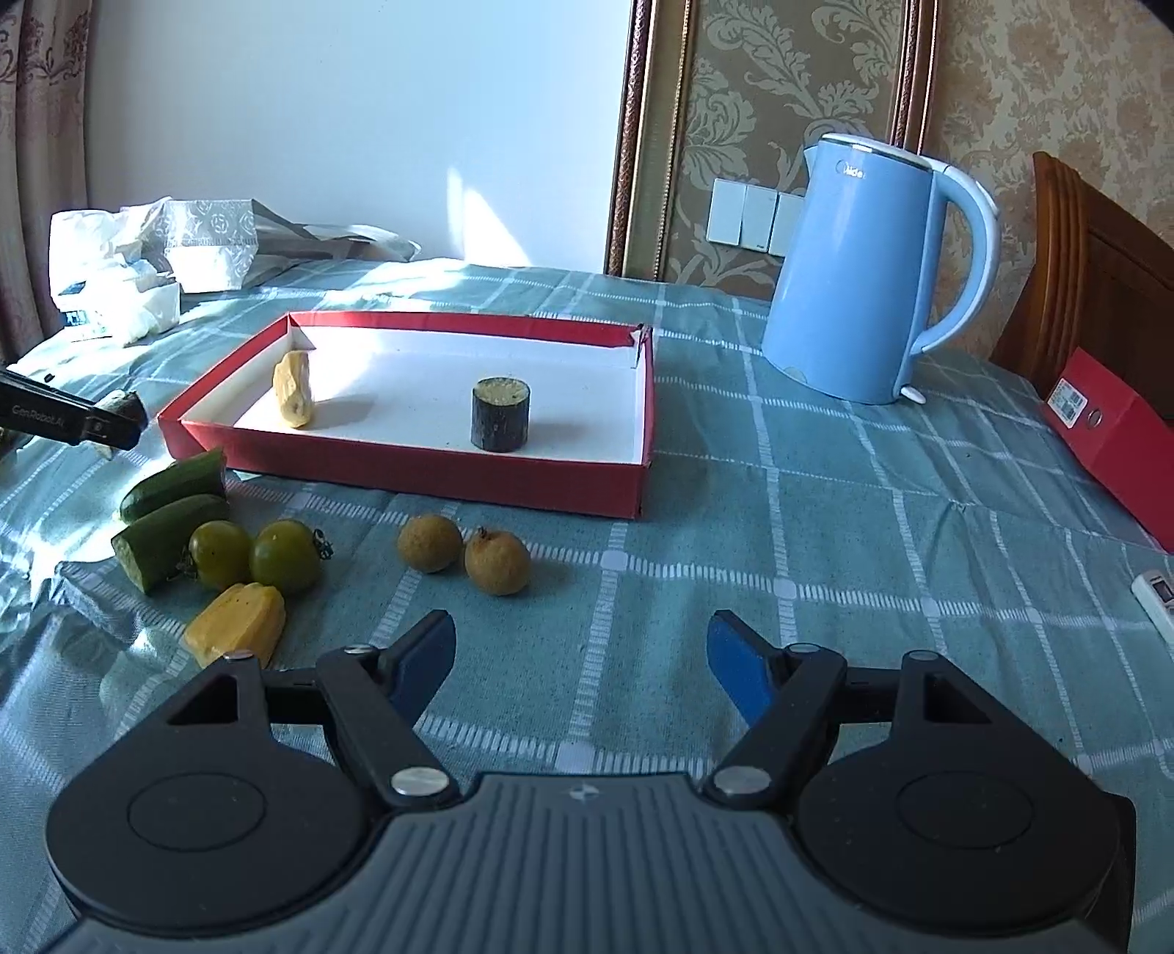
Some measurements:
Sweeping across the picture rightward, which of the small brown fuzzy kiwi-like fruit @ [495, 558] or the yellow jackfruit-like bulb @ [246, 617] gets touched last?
The small brown fuzzy kiwi-like fruit
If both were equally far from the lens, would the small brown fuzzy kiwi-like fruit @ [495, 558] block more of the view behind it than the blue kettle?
No
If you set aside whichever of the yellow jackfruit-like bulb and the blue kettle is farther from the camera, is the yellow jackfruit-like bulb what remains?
Yes
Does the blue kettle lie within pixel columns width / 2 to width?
Yes
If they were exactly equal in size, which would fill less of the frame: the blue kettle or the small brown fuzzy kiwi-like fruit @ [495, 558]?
The blue kettle
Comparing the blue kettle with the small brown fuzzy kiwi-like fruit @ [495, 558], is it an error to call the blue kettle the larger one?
No
